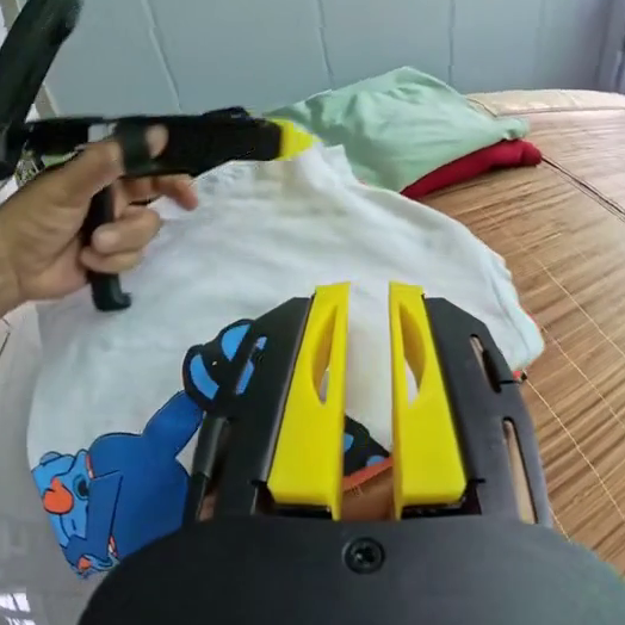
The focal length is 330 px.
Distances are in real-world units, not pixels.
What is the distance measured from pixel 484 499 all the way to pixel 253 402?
5.6 cm

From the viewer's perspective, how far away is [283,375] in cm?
8.6

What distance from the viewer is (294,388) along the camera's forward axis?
0.272 feet

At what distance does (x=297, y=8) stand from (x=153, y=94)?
553mm

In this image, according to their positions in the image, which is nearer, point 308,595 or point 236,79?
point 308,595

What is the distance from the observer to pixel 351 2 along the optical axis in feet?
2.752

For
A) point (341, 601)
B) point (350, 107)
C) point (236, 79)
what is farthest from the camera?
point (236, 79)

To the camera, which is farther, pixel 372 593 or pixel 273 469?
pixel 273 469

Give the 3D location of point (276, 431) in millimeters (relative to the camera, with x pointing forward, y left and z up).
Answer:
(73, 9, -27)

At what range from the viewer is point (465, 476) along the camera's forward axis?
2.30 inches

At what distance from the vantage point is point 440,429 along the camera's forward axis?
2.66 inches

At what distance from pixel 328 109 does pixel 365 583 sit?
22.07 inches

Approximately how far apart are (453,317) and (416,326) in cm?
1.2

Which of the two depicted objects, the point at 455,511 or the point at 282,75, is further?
the point at 282,75

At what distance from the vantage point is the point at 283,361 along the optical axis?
0.090 m

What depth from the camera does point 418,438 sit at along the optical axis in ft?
0.219

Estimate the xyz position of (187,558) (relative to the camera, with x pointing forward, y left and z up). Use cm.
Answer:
(4.7, 2.3, -4.2)

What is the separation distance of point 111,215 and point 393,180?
32.4 centimetres

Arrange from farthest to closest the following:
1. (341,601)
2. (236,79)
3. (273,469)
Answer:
(236,79) → (273,469) → (341,601)

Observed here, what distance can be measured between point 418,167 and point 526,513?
0.416 meters

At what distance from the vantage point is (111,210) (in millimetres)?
189

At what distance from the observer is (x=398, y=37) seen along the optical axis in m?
0.924

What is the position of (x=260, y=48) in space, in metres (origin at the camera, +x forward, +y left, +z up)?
(0.902, 0.210, 0.862)
